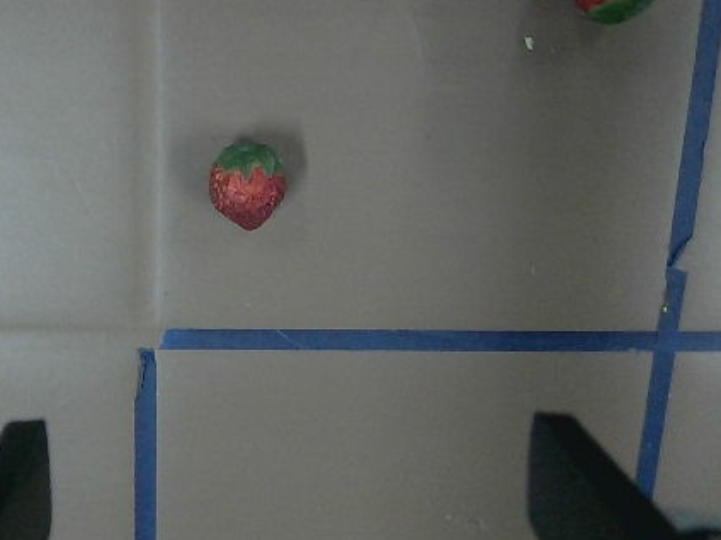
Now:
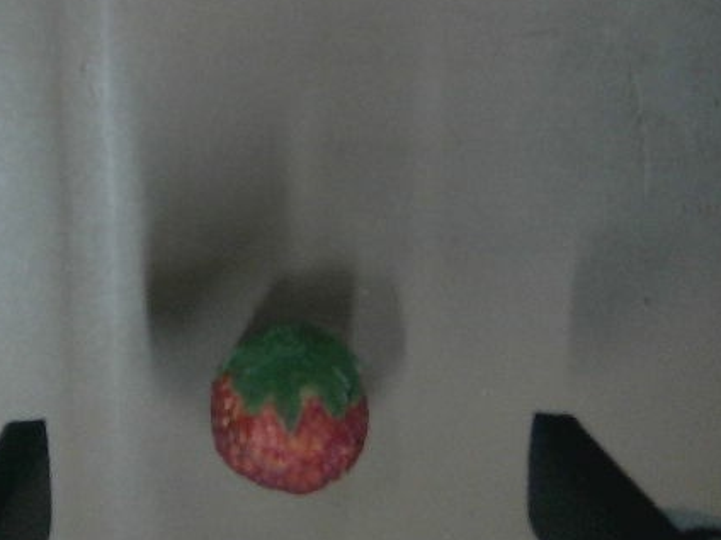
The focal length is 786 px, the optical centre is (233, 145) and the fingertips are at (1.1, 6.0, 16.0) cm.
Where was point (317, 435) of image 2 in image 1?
[259, 184]
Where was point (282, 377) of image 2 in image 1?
[242, 158]
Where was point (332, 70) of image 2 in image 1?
[267, 19]
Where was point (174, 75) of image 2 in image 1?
[190, 21]
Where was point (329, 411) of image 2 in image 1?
[265, 173]
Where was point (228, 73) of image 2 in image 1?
[217, 20]
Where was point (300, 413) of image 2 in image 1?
[251, 173]
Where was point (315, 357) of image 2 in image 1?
[259, 151]
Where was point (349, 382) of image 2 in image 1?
[275, 163]
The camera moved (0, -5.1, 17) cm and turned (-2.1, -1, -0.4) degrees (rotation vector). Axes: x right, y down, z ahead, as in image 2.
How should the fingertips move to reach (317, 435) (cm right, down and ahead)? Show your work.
In image 1: (259, 184)
Lens distortion: small
Corrected for the turn = (259, 184) rotated by (2.1, 1, 0.4) degrees = (273, 155)
Disparity in y = 155 - 435 = -280 px
Pixels from centre = 155 - 145 = 10 px
Depth = (focal length × move down - pixels from centre × move ahead) / disparity = (786 × (-5.1) - 10 × 17) / (-280) = (-4008.6 - 170) / (-280) = -4178.6 / (-280) = 14.9 cm
Right of the camera = (x - centre x) × depth / focal length = (317 - 233) × 14.9 / 786 = 1.6 cm
Down from the camera = (y - centre y) × depth / focal length = (435 - 145) × 14.9 / 786 = 5.5 cm
Offset = (right, down, depth) - fingertips = (1.6, 5.5, 14.9) - (1.1, 6.0, 16.0) = (0.5, -0.5, -1.1) cm
Is that point where the fingertips would close? yes
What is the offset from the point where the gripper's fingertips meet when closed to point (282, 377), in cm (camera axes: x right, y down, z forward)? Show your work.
In image 1: (242, 158)
Lens distortion: small
Corrected for the turn = (242, 158) rotated by (2.1, 1, 0.4) degrees = (256, 129)
Disparity in y = 129 - 377 = -248 px
Pixels from centre = 129 - 145 = -16 px
Depth = (focal length × move down - pixels from centre × move ahead) / disparity = (786 × (-5.1) - (-16) × 17) / (-248) = (-4008.6 - (-272)) / (-248) = -3736.6 / (-248) = 15.1 cm
Right of the camera = (x - centre x) × depth / focal length = (282 - 233) × 15.1 / 786 = 0.9 cm
Down from the camera = (y - centre y) × depth / focal length = (377 - 145) × 15.1 / 786 = 4.5 cm
Offset = (right, down, depth) - fingertips = (0.9, 4.5, 15.1) - (1.1, 6.0, 16.0) = (-0.2, -1.5, -0.9) cm
Is that point where the fingertips would close? maybe
